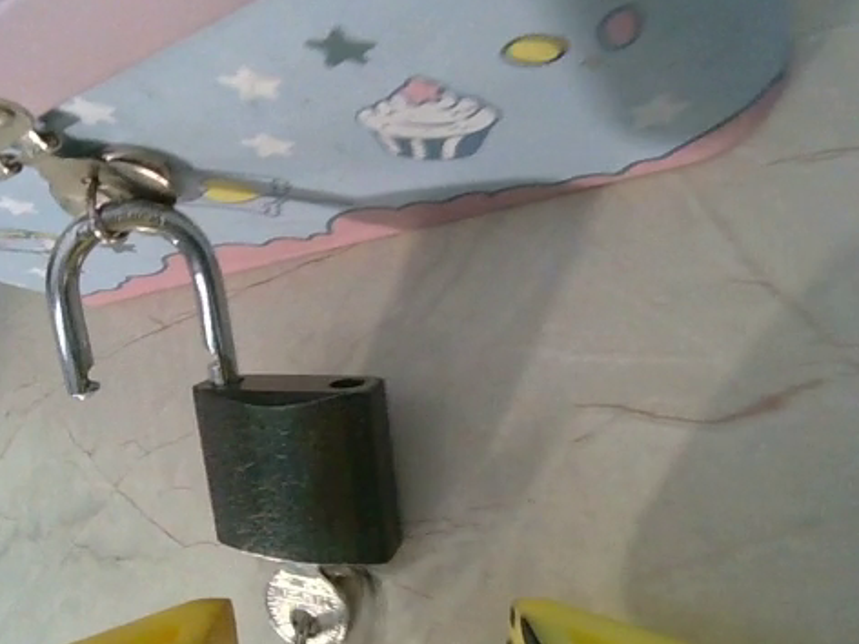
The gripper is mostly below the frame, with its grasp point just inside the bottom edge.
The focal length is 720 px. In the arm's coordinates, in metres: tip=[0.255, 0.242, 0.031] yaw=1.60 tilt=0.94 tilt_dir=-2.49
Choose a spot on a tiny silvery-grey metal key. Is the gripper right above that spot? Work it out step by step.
Tiny silvery-grey metal key: at (315, 628)
Where the gripper would land: (454, 623)
Offset right in the image ≈ -0.027 m
Offset up in the image ≈ -0.002 m
Image right, in the arm's axes = (cos(yaw), sin(yaw)) = (cos(1.60), sin(1.60)) = (-0.029, 1.000)
Image up, in the arm's axes = (-sin(yaw), cos(yaw)) = (-1.000, -0.029)
Move = offset right · image right + offset up · image up = -0.027 · (-0.029, 1.000) + (-0.002) · (-1.000, -0.029) = (0.003, -0.027) m
New position = tip + move = (0.255, 0.242) + (0.003, -0.027) = (0.258, 0.215) m
Distance to move = √(0.003² + (-0.027)²) = 0.027 m
Lined up (within 0.02 m)? 0.027 ≥ 0.02, so no
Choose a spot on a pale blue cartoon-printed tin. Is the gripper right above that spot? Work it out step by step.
Pale blue cartoon-printed tin: at (514, 37)
Where the gripper would land: (454, 623)
Offset right in the image ≈ 0.035 m
Offset up in the image ≈ 0.062 m
Image right, in the arm's axes = (cos(yaw), sin(yaw)) = (cos(1.60), sin(1.60)) = (-0.029, 1.000)
Image up, in the arm's axes = (-sin(yaw), cos(yaw)) = (-1.000, -0.029)
Move = offset right · image right + offset up · image up = 0.035 · (-0.029, 1.000) + 0.062 · (-1.000, -0.029) = (-0.063, 0.033) m
New position = tip + move = (0.255, 0.242) + (-0.063, 0.033) = (0.192, 0.275) m
Distance to move = √((-0.063)² + 0.033²) = 0.071 m
Lined up (within 0.02 m)? 0.071 ≥ 0.02, so no
